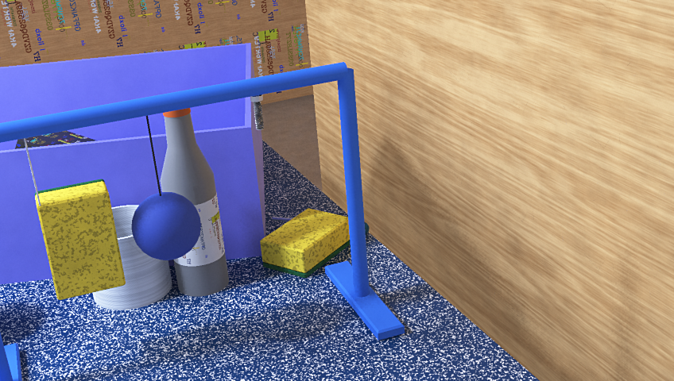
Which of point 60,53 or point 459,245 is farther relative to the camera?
point 60,53

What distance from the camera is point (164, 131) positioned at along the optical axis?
145.7 centimetres

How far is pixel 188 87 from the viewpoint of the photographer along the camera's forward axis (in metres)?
1.43

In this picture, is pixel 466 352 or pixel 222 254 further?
pixel 222 254

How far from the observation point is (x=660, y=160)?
1012mm

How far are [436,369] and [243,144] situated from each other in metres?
0.36

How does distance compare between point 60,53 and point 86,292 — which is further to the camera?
point 60,53

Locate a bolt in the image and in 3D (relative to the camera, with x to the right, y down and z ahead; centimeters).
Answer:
[257,111], at (-7.7, -7.7, 87.8)

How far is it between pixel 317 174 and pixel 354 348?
2.63 m

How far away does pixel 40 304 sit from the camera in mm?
1053

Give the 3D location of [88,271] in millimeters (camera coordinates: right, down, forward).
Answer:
(-240, 79, 871)

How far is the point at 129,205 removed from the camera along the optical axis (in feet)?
3.54

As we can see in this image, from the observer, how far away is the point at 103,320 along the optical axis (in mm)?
1009

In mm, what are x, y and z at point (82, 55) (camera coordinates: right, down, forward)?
(-1123, -598, 3973)

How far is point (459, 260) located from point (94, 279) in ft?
2.58

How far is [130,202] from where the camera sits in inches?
42.43

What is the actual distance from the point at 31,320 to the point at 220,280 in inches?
8.54

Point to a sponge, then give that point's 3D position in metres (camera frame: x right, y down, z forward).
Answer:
(305, 243), at (-0.037, 0.062, 1.063)

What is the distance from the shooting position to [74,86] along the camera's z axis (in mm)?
1414
